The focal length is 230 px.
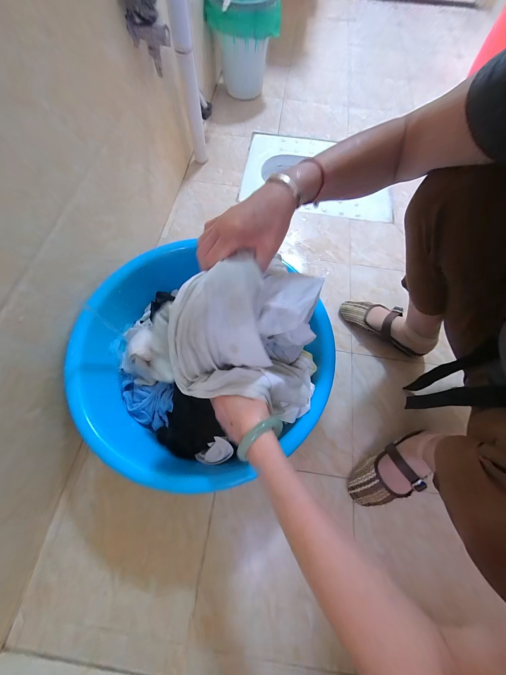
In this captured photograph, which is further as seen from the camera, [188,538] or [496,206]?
[188,538]

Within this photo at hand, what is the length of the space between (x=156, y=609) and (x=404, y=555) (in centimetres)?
47.5

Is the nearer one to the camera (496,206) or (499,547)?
(499,547)

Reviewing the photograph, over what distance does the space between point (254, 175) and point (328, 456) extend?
962 millimetres

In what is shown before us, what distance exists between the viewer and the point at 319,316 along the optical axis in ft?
1.552

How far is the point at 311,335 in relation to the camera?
0.372 metres

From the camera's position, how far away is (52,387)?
1.385ft

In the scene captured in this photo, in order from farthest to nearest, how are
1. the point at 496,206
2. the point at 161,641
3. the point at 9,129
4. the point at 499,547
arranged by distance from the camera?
the point at 161,641 > the point at 9,129 > the point at 496,206 > the point at 499,547

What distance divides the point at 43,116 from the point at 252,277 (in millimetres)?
416

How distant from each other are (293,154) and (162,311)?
881 mm

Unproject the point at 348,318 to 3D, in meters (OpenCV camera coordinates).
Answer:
(0.265, -0.052, 0.645)

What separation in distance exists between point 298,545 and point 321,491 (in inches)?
13.14

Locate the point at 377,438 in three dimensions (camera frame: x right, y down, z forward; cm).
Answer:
(29.3, 23.8, 54.4)

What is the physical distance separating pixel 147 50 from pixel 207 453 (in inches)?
33.84

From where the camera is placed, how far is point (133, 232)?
58.3 cm

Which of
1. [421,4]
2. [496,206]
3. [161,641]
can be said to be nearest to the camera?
[496,206]

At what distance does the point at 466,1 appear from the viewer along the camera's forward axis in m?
1.382

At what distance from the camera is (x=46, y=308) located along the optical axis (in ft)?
1.266

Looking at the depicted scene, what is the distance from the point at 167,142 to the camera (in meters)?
0.683

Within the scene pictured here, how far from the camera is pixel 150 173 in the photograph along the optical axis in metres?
0.631

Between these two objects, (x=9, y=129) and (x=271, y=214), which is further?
(x=9, y=129)

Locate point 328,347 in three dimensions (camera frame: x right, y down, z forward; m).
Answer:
(0.151, 0.020, 0.466)

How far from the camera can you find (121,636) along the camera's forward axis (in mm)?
406
